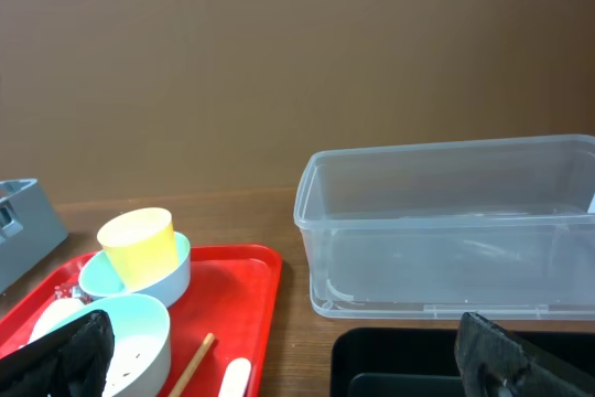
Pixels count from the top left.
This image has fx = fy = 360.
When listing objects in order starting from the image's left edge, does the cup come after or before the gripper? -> Before.
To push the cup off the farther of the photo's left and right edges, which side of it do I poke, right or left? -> Left.
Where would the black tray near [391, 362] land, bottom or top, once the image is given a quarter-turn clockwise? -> Bottom.
